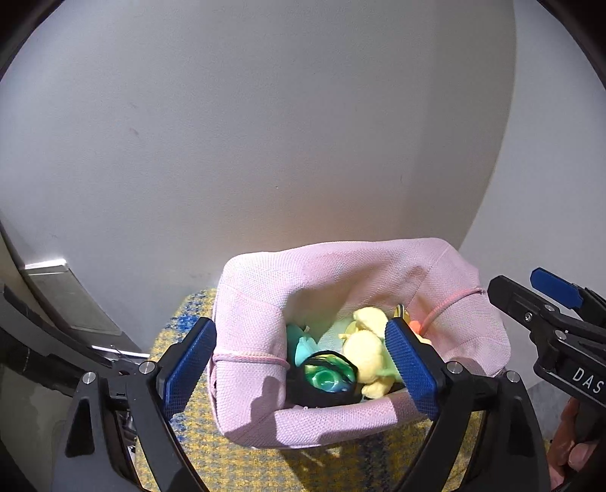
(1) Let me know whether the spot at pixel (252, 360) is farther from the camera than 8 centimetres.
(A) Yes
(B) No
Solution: A
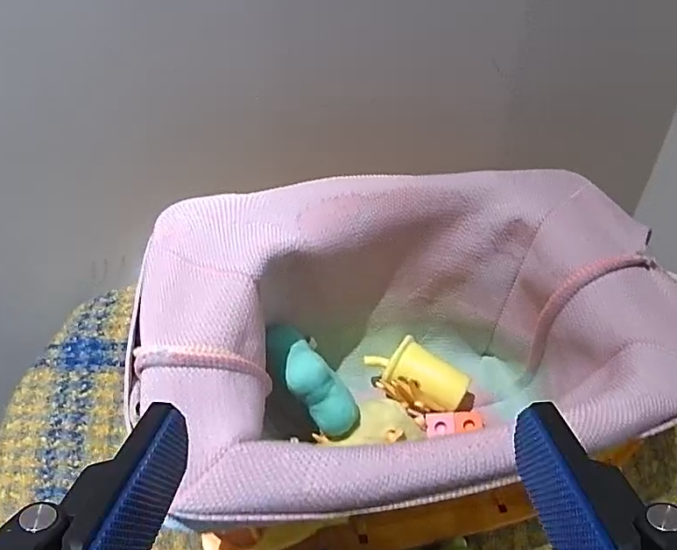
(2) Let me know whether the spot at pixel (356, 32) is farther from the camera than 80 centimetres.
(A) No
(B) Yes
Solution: A
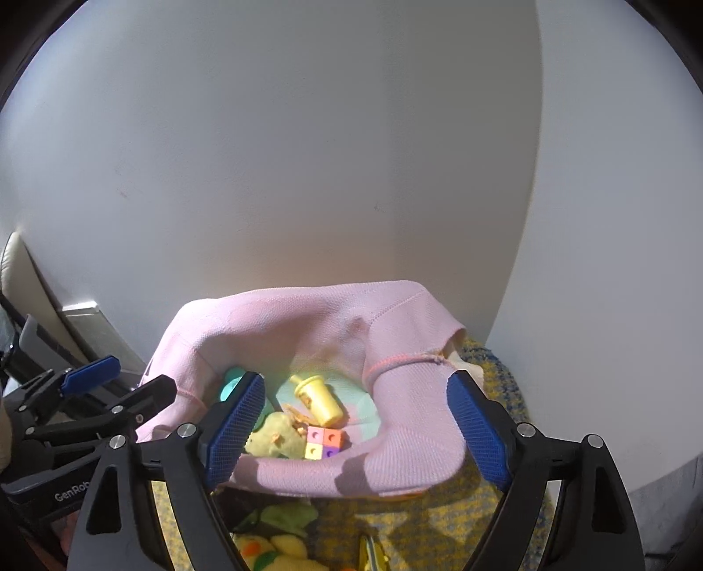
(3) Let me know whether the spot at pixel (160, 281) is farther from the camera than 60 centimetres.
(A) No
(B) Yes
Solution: A
